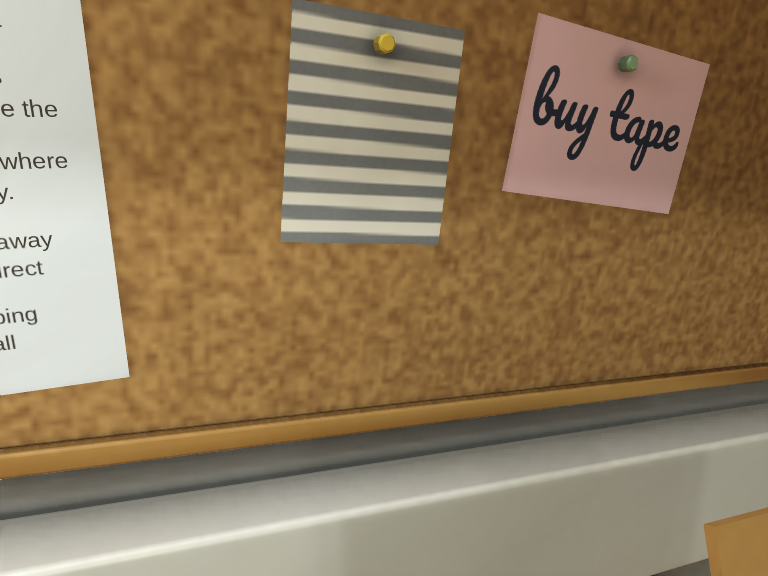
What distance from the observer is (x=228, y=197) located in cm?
24.2

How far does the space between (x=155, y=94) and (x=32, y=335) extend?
0.11 meters

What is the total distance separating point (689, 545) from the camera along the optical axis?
40.0 cm

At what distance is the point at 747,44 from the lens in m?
0.33

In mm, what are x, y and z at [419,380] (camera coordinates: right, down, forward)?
(19, 50, 306)

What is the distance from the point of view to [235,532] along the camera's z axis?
259 mm

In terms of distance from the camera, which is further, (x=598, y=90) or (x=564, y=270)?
(x=564, y=270)

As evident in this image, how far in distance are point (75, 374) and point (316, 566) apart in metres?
0.14

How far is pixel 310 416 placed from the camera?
0.938ft

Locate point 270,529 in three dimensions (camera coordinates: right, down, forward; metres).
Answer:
(-0.053, 0.112, 0.265)

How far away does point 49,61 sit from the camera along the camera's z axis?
204 millimetres

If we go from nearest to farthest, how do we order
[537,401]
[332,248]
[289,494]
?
[332,248], [289,494], [537,401]

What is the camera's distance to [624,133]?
0.31 meters

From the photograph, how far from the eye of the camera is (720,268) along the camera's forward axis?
372mm

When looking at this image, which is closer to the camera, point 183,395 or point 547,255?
point 183,395

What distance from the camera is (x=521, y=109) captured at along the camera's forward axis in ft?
0.93

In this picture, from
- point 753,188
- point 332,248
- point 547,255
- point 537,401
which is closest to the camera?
point 332,248

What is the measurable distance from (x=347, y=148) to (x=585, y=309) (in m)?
0.18

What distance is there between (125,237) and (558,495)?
0.889 ft

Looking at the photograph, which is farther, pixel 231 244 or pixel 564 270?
pixel 564 270

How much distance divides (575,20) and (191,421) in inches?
10.54

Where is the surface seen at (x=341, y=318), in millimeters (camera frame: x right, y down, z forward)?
(-21, 15, 278)

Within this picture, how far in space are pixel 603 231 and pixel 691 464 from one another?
0.17 metres
